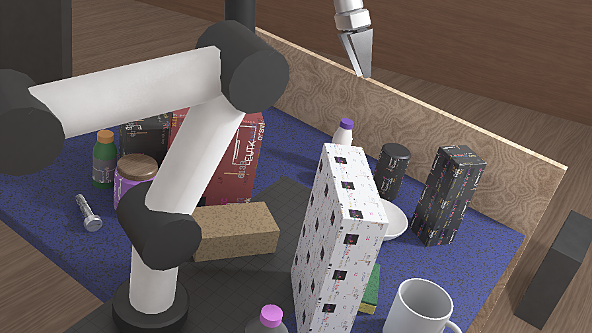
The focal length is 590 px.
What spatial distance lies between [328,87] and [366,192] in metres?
0.722

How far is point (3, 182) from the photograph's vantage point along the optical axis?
112.9 cm

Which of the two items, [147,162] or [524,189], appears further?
[524,189]

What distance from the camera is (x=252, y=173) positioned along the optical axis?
1148 mm

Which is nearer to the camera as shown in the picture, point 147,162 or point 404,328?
point 404,328

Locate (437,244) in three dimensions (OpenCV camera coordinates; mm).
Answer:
(296, 164, 1230)

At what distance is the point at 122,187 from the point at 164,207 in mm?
315

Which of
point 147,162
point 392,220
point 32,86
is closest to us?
point 32,86

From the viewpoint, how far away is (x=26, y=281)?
2032 millimetres

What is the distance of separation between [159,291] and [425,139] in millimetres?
783

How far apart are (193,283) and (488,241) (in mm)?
660

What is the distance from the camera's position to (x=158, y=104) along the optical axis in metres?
0.709

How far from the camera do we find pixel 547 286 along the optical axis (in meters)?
2.254

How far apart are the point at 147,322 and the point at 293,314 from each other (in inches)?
9.79

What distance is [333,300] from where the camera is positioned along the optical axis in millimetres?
851

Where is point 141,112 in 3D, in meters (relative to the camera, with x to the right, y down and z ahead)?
(-0.187, -0.065, 0.708)

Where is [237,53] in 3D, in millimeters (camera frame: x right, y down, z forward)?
(-71, -137, 712)

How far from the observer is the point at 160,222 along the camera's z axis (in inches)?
30.73

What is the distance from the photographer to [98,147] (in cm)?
112.7

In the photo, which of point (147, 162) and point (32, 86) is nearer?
point (32, 86)

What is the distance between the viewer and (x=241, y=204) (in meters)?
1.126

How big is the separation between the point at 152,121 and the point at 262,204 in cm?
27.1

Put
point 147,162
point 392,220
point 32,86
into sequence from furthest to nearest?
point 392,220 > point 147,162 > point 32,86
